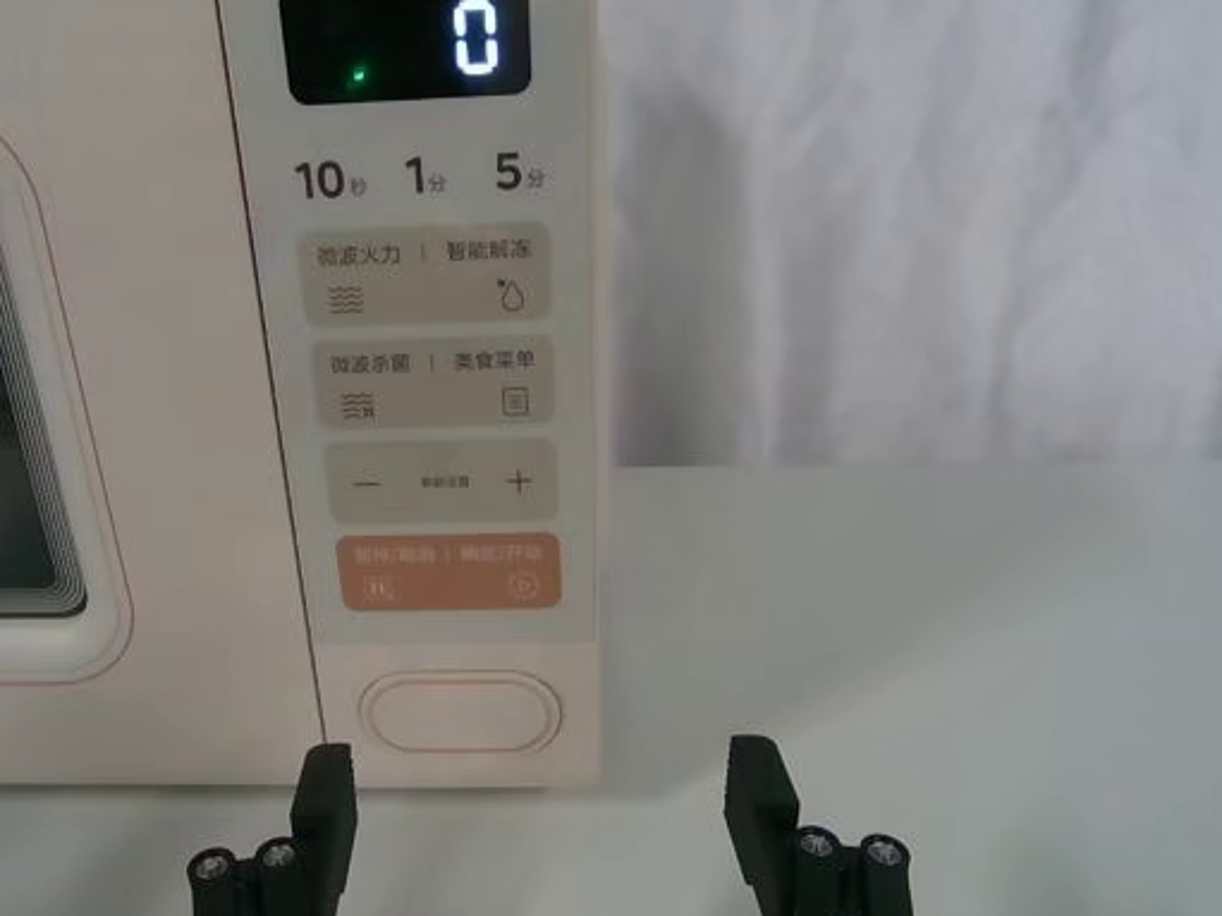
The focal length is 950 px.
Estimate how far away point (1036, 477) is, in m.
0.488
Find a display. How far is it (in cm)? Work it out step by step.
Position in the image: (407, 44)
Opposite edges: (285, 46), (529, 32)
Apparent size = sqrt((529 - 285)^2 + (46 - 32)^2) = 244 px
True size: about 5.2 cm
Depth = focal length * true size / apparent size = 950 * 5.2 / 244 = 20.2 cm
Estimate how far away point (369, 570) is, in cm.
25.2
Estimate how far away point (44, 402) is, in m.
0.242
